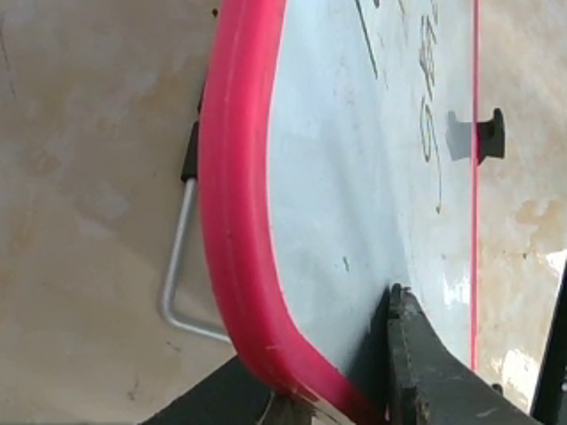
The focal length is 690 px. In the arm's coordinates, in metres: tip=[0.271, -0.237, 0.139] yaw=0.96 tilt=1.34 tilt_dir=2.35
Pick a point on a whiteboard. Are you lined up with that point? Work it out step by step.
Whiteboard: at (351, 151)
Where the gripper would land, going straight down: (346, 311)
Offset right in the picture ≈ -0.024 m
Offset up in the picture ≈ 0.015 m
Picture right, in the arm's axes = (cos(yaw), sin(yaw)) = (cos(0.96), sin(0.96)) = (0.574, 0.819)
Picture up, in the arm's axes = (-sin(yaw), cos(yaw)) = (-0.819, 0.574)
Move = offset right * picture right + offset up * picture up = -0.024 * (0.574, 0.819) + 0.015 * (-0.819, 0.574) = (-0.026, -0.011) m
Target = tip + move = (0.271, -0.237) + (-0.026, -0.011) = (0.245, -0.248) m
Distance to move = sqrt((-0.026)^2 + (-0.011)^2) = 0.028 m
Lined up (within 0.02 m)? 0.028 >= 0.02, so no
